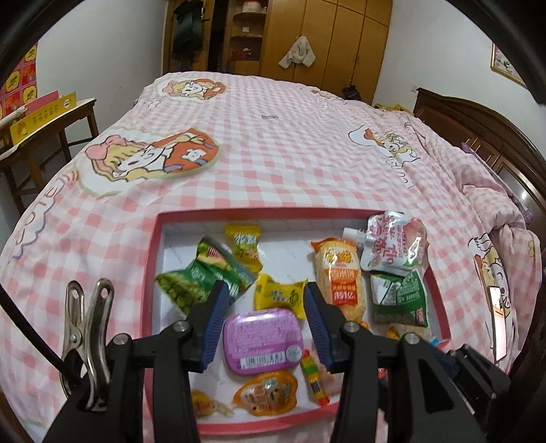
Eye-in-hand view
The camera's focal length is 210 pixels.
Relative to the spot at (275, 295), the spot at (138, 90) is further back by 156.3 cm.
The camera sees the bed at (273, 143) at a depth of 41.0 cm.
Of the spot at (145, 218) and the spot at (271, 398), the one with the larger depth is the spot at (145, 218).
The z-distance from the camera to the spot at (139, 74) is 160.6 cm.
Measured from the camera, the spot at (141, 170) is 27.7 cm away.
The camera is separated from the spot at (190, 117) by 51.2 cm.
